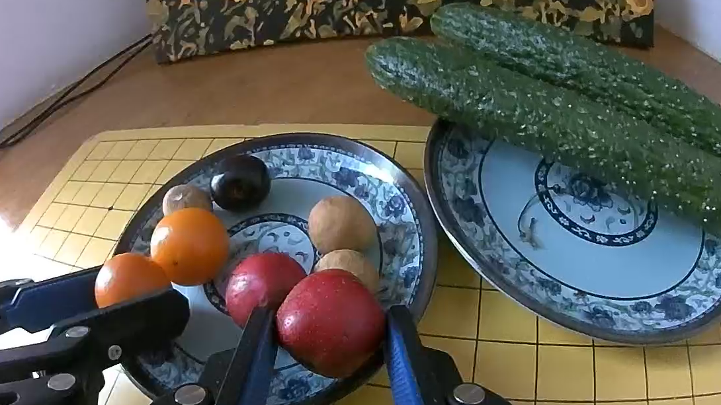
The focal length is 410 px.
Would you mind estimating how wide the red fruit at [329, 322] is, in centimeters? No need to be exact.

Somewhere near 3 centimeters.

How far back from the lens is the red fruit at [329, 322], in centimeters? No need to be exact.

Roughly 10 centimeters.

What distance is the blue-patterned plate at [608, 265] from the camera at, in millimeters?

141 millimeters.

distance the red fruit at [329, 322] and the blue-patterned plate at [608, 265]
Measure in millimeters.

It's about 121 millimeters.

